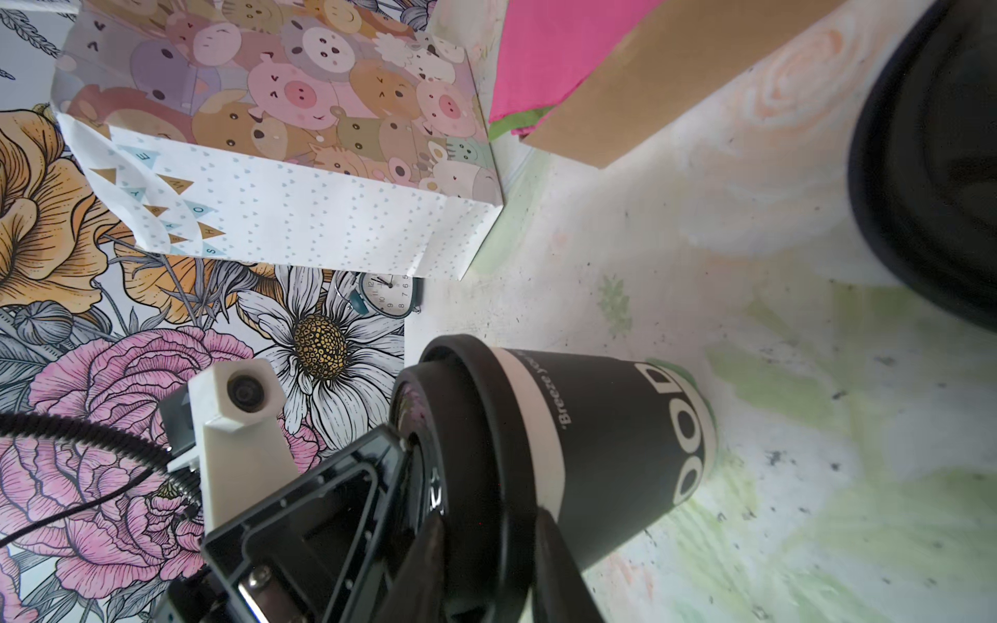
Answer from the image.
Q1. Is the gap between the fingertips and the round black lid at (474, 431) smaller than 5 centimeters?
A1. Yes

